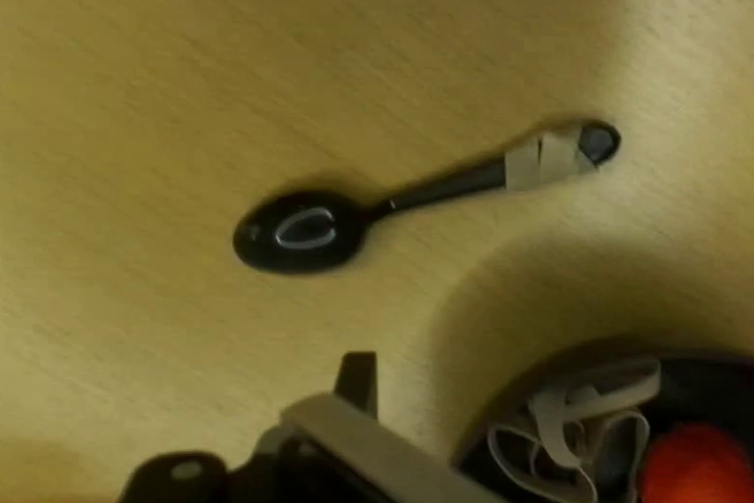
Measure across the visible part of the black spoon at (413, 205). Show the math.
True size ≈ 14.6 cm
Edges: (235, 249), (611, 157)
Size in the image = √((611 − 235)² + (249 − 157)²) = 387 px
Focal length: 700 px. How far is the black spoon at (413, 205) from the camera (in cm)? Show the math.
Distance = focal length × true size ÷ size in the image = 700 × 14.6 ÷ 387 = 26.4 cm
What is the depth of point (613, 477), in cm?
31.0
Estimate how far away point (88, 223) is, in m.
0.281
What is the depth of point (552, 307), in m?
0.288
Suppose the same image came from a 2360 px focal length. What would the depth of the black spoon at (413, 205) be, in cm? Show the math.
Distance = focal length × true size ÷ size in the image = 2360 × 14.6 ÷ 387 = 89.0 cm
